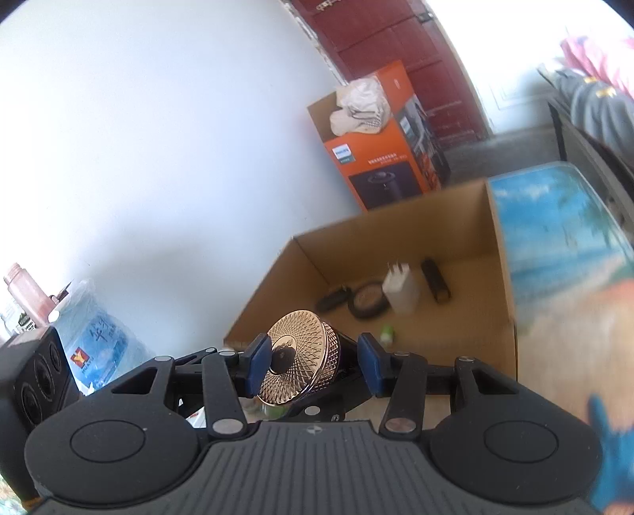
what depth is the gold lid near 304,362 at
In millimeters, please.
The gold lid near 304,362 appears at a camera distance of 135 mm.
between the box near 397,163 and the white charger near 401,290 which is further from camera
Of the pair the box near 397,163 and the white charger near 401,290, the one farther out is the box.
Based on this photo, what's the distance between the gold lid near 304,362 and the white charger near 401,290? In millimeters, please.
Straight-line distance, the gold lid near 304,362 to the white charger near 401,290: 231 mm.
